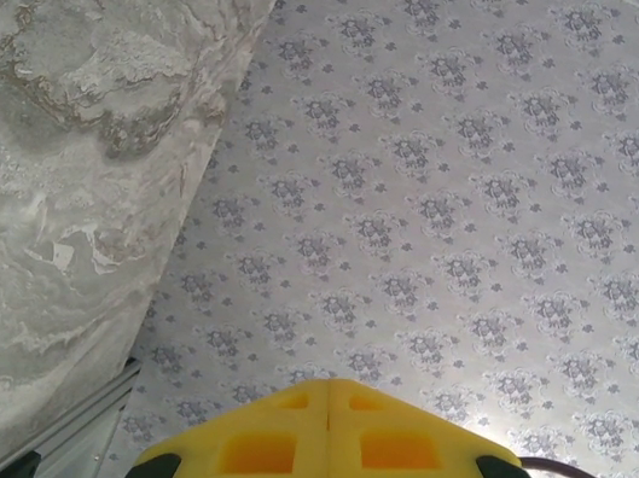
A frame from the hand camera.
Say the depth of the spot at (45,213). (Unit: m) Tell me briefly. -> Roughly 0.324 m.
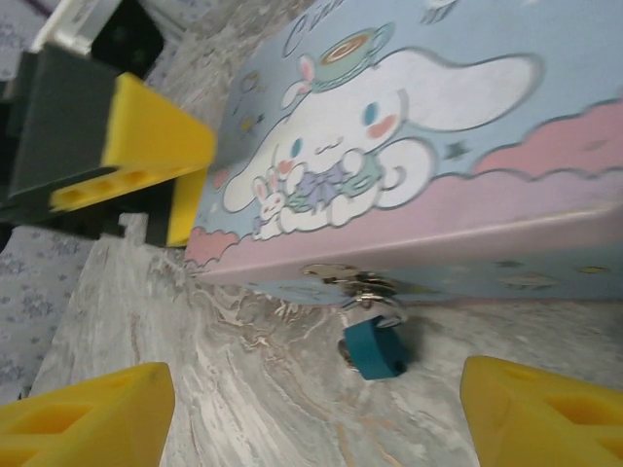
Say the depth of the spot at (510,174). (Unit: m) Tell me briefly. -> Roughly 0.080 m.
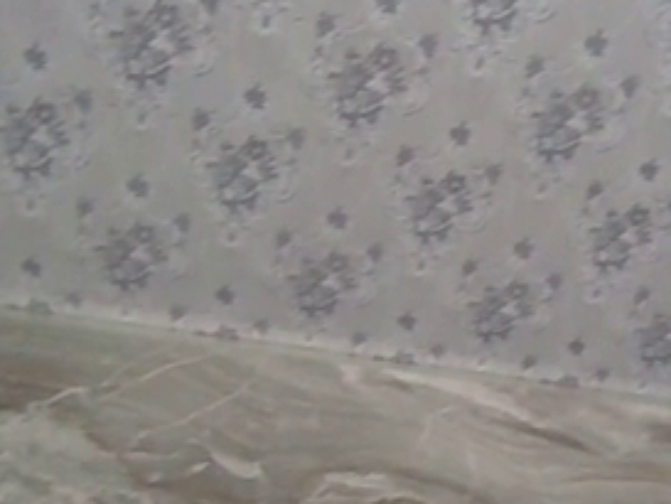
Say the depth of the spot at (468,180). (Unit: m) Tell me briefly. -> Roughly 0.572 m.
